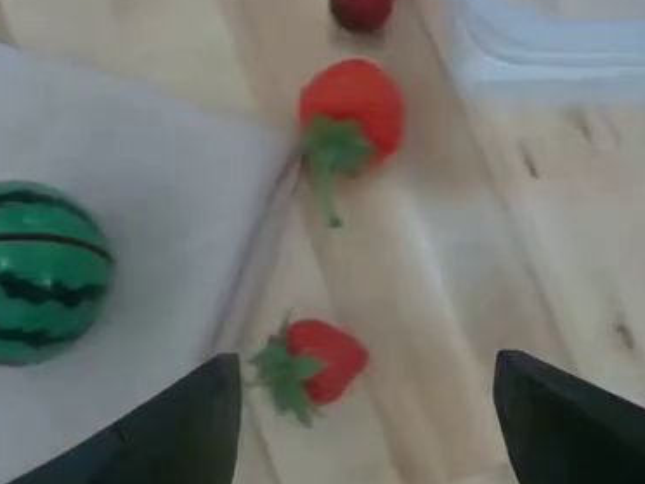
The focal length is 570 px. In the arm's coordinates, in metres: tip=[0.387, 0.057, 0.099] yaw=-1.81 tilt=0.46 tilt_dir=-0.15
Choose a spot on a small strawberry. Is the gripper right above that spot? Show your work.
Small strawberry: at (311, 363)
Where the gripper would land: (356, 351)
Offset right in the image ≈ -0.016 m
Offset up in the image ≈ -0.004 m
Image right, in the arm's axes = (cos(yaw), sin(yaw)) = (cos(-1.81), sin(-1.81)) = (-0.237, -0.972)
Image up, in the arm's axes = (-sin(yaw), cos(yaw)) = (0.972, -0.237)
Move = offset right × image right + offset up × image up = -0.016 × (-0.237, -0.972) + (-0.004) × (0.972, -0.237) = (0.000, 0.017) m
Target = tip + move = (0.387, 0.057) + (0.000, 0.017) = (0.387, 0.074) m
Length of the move = √(0.000² + 0.017²) = 0.017 m
Lined up (within 0.02 m)? 0.017 < 0.02, so yes
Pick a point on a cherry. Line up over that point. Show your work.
Cherry: at (361, 0)
Where the gripper would land: (356, 351)
Offset right in the image ≈ 0.003 m
Offset up in the image ≈ 0.135 m
Image right, in the arm's axes = (cos(yaw), sin(yaw)) = (cos(-1.81), sin(-1.81)) = (-0.237, -0.972)
Image up, in the arm's axes = (-sin(yaw), cos(yaw)) = (0.972, -0.237)
Move = offset right × image right + offset up × image up = 0.003 × (-0.237, -0.972) + 0.135 × (0.972, -0.237) = (0.131, -0.035) m
Target = tip + move = (0.387, 0.057) + (0.131, -0.035) = (0.518, 0.022) m
Length of the move = √(0.131² + (-0.035)²) = 0.136 m
Already lined up (within 0.02 m)? 0.136 ≥ 0.02, so no
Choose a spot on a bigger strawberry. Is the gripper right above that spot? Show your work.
Bigger strawberry: at (349, 113)
Where the gripper would land: (356, 351)
Offset right in the image ≈ -0.003 m
Offset up in the image ≈ 0.084 m
Image right, in the arm's axes = (cos(yaw), sin(yaw)) = (cos(-1.81), sin(-1.81)) = (-0.237, -0.972)
Image up, in the arm's axes = (-sin(yaw), cos(yaw)) = (0.972, -0.237)
Move = offset right × image right + offset up × image up = -0.003 × (-0.237, -0.972) + 0.084 × (0.972, -0.237) = (0.082, -0.017) m
Target = tip + move = (0.387, 0.057) + (0.082, -0.017) = (0.469, 0.040) m
Length of the move = √(0.082² + (-0.017)²) = 0.084 m
Lined up (within 0.02 m)? 0.084 ≥ 0.02, so no
